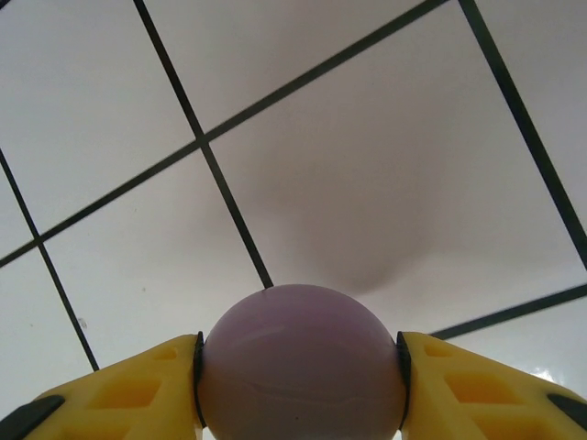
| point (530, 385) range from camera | 64 mm |
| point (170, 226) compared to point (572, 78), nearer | point (572, 78) |
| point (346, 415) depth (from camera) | 76 mm |
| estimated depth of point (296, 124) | 129 mm |
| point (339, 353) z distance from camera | 76 mm |
